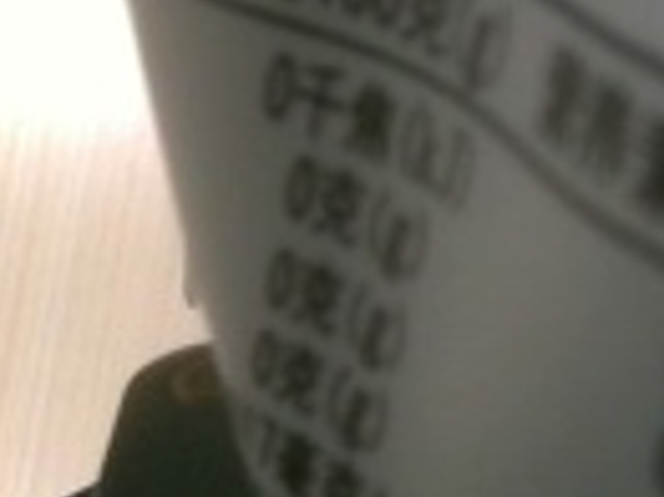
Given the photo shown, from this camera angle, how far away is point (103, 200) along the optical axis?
38.0cm

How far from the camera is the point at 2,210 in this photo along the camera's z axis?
0.314 m

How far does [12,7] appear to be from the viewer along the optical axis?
28.9 centimetres

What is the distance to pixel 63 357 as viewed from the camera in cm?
37.6

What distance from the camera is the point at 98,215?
0.379 meters

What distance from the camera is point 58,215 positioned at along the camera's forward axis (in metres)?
0.349

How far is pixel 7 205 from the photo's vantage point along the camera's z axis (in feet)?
1.033
